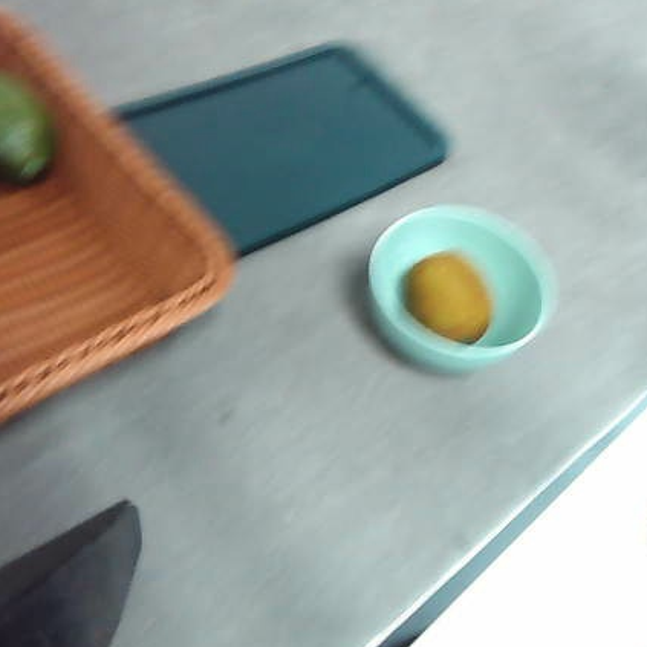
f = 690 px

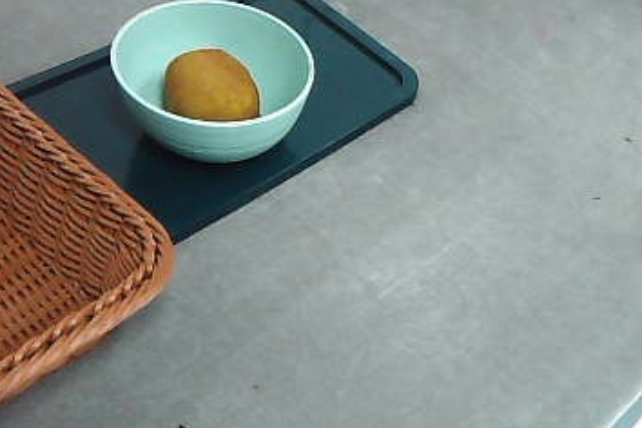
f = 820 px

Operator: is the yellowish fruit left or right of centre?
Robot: left
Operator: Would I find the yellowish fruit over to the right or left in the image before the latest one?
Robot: right
